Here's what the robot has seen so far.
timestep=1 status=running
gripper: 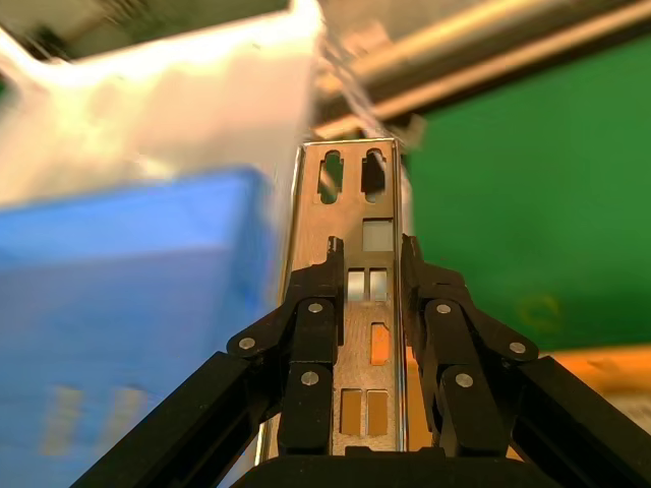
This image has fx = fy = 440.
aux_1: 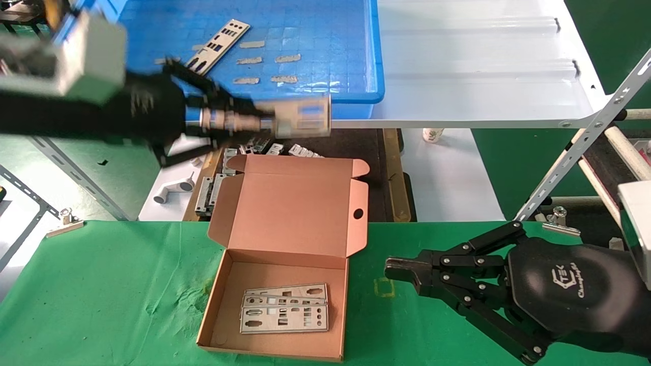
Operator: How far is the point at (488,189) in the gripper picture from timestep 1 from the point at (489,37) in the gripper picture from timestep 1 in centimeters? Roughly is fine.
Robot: about 42 cm
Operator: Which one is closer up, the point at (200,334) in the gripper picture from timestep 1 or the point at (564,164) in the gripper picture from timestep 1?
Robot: the point at (200,334) in the gripper picture from timestep 1
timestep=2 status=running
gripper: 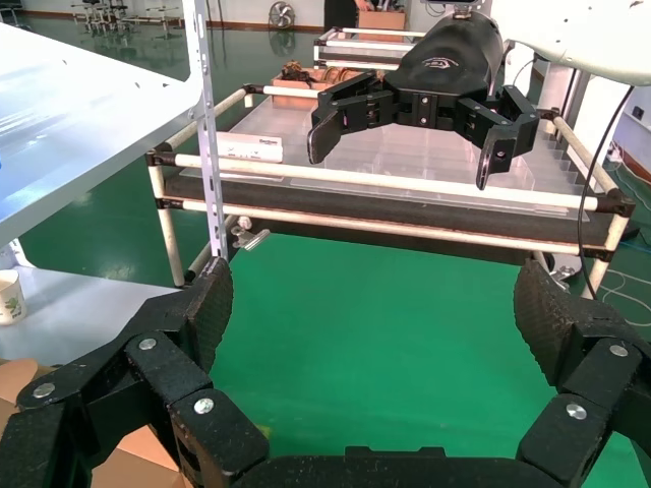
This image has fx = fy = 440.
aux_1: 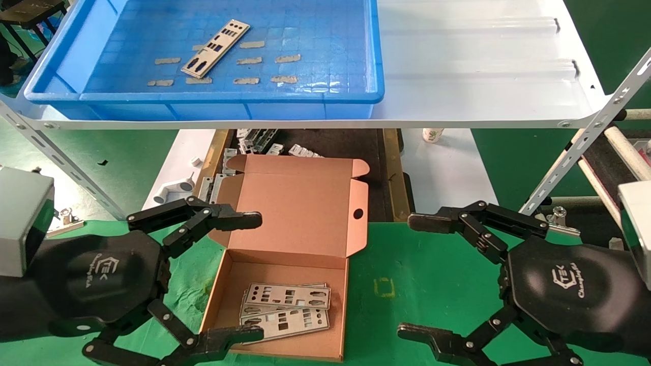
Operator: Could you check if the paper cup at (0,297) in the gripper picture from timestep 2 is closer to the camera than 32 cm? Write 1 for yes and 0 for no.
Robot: 0
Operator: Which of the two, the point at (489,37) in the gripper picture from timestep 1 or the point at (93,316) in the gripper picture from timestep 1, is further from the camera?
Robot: the point at (489,37) in the gripper picture from timestep 1
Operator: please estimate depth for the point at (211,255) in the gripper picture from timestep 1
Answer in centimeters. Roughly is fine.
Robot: about 40 cm
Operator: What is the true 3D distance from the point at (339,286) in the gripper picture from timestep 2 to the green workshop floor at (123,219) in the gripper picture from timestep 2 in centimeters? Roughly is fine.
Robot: about 199 cm
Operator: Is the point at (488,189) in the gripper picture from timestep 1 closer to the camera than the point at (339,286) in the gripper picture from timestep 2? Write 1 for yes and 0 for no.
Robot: 1
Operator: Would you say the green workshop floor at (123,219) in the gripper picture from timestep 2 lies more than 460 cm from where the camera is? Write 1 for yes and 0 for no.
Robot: 0
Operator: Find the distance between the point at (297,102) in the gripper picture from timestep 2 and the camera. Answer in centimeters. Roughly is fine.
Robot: about 153 cm
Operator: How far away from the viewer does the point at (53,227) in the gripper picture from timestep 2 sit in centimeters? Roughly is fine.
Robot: about 232 cm
